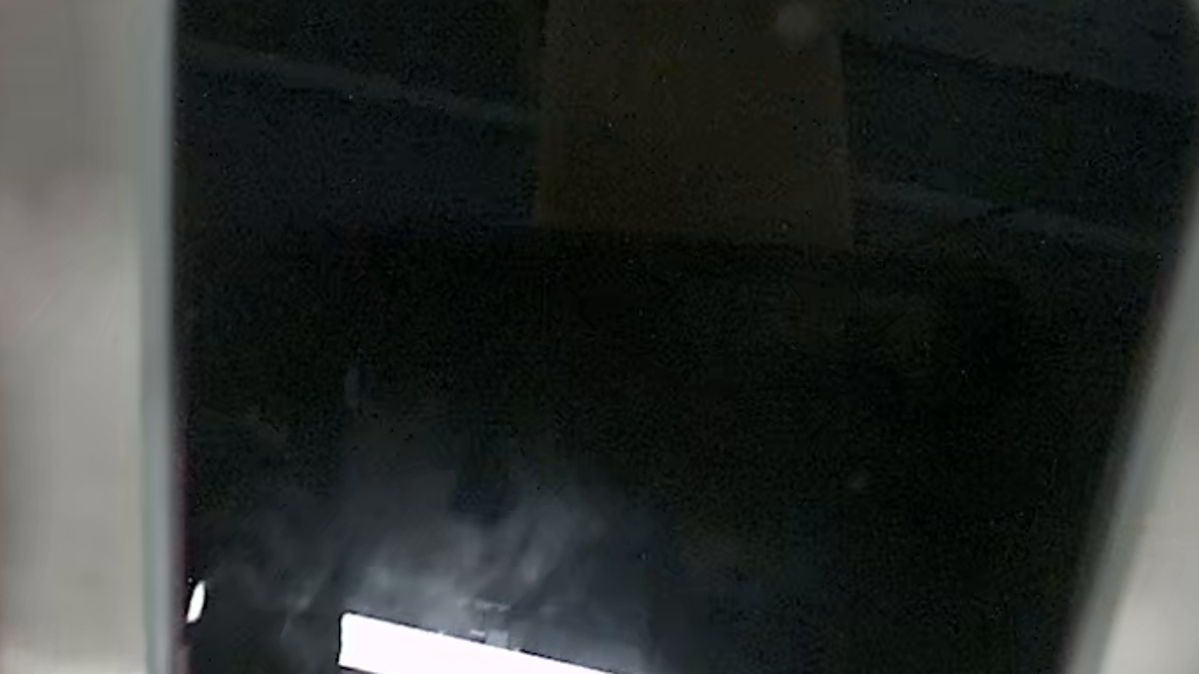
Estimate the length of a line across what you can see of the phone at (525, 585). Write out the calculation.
Actual size ≈ 7.7 cm
Edge pixels: (179, 585), (1089, 585)
Size in pixels = 1089 - 179 = 910 px
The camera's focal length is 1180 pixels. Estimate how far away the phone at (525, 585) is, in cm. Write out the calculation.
Distance from the camera = focal length × actual size / size in pixels = 1180 × 7.7 / 910 = 10.0 cm
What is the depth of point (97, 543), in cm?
10.6
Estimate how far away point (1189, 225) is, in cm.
8.7
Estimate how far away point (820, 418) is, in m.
0.094
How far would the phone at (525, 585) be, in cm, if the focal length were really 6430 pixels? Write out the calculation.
Distance from the camera = focal length × actual size / size in pixels = 6430 × 7.7 / 910 = 54.4 cm
